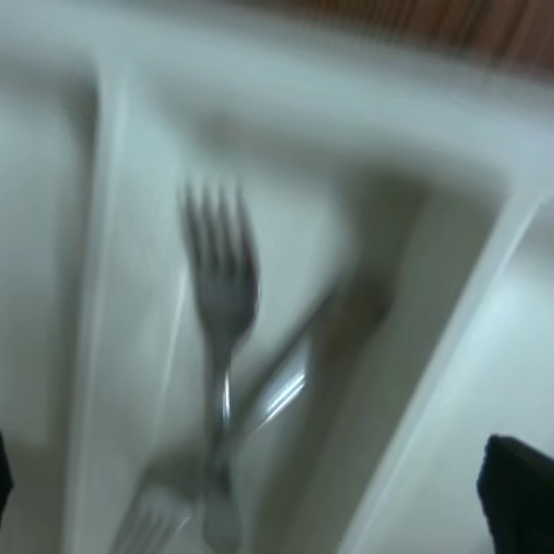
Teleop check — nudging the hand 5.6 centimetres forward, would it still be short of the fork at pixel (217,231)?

yes

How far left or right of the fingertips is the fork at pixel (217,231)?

About 0.8 centimetres left.

